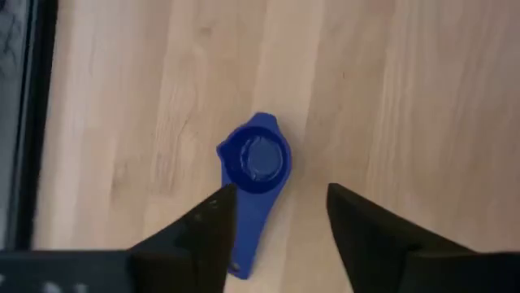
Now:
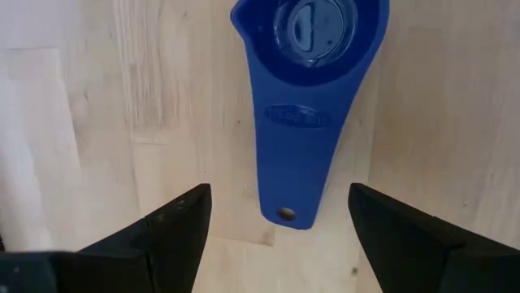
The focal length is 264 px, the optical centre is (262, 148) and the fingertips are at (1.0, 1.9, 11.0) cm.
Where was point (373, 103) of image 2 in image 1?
[290, 207]
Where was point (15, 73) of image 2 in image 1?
[83, 141]
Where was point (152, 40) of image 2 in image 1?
[174, 143]
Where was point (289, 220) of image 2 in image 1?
[236, 272]
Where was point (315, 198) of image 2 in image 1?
[251, 254]
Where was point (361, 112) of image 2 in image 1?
[284, 210]
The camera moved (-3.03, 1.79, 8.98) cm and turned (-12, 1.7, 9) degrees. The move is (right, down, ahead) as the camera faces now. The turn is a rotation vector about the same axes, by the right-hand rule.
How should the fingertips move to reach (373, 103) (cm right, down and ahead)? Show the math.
In image 1: (290, 207)
Lens distortion: small
Without the rotation = (290, 207) rotated by (12, -1.7, -9) degrees = (286, 147)
Disparity in x = 286 - 373 = -87 px
Pixels from centre = 286 - 262 = 24 px
Depth = (focal length * move right - pixels from centre * move ahead) / disparity = (264 * (-3.03) - 24 * 8.98) / (-87) = (-799.92 - 215.52) / (-87) = -1015.44 / (-87) = 11.7 cm
Right of the camera = (x - centre x) * depth / focal length = (373 - 262) * 11.7 / 264 = 4.9 cm
Down from the camera = (y - centre y) * depth / focal length = (103 - 148) * 11.7 / 264 = -2.0 cm
From the fingertips = (right, down, depth) - fingertips = (4.9, -2.0, 11.7) - (1.0, 1.9, 11.0) = (3.9, -3.9, 0.7) cm
Is that point where the fingertips would close? no
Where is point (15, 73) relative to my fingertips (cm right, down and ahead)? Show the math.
In image 1: (83, 141)
Lens distortion: small
Without the rotation = (83, 141) rotated by (12, -1.7, -9) degrees = (65, 114)
Disparity in x = 65 - 15 = 50 px
Pixels from centre = 65 - 262 = -197 px
Depth = (focal length * move right - pixels from centre * move ahead) / disparity = (264 * (-3.03) - (-197) * 8.98) / 50 = (-799.92 - (-1769.06)) / 50 = 969.14 / 50 = 19.4 cm
Right of the camera ≈ -18.4 cm
Down from the camera ≈ -5.6 cm
From the fingertips = (right, down, depth) - fingertips = (-18.4, -5.6, 19.4) - (1.0, 1.9, 11.0) = (-19.4, -7.5, 8.4) cm
Is that point where the fingertips would close? no
